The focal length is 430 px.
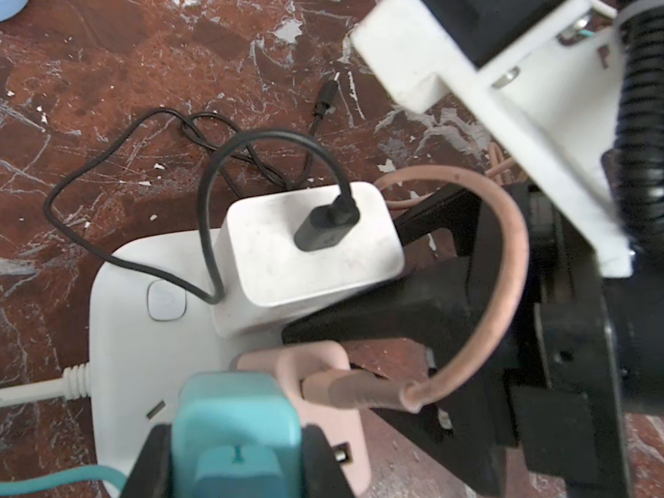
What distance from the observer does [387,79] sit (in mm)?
126

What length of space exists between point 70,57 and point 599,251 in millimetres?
235

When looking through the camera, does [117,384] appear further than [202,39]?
No

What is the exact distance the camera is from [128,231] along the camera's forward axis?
192 mm

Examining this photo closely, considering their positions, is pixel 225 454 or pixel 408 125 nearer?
pixel 225 454

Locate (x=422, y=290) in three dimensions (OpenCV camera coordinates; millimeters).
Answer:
(24, 11, 133)

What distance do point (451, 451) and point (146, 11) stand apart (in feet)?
0.798

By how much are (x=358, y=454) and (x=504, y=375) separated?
0.045 metres

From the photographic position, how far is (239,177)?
0.223 metres

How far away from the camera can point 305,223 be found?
0.416 ft

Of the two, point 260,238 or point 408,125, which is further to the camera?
point 408,125

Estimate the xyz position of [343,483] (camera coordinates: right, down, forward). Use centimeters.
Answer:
(0.1, 3.8, 8.0)

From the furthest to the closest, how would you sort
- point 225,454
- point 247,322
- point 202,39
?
1. point 202,39
2. point 247,322
3. point 225,454

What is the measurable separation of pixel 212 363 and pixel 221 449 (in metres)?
0.091

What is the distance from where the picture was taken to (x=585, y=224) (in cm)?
12.2

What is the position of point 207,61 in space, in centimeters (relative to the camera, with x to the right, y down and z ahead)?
(-7.1, -10.1, 23.1)

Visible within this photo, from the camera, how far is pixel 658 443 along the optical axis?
29.2 cm

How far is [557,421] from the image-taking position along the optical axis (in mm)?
119

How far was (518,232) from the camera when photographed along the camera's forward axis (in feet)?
0.353

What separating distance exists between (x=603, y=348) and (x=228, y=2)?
244mm

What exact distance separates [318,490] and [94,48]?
0.224m

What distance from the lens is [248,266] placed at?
0.125m

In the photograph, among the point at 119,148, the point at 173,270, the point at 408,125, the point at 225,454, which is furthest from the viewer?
the point at 408,125
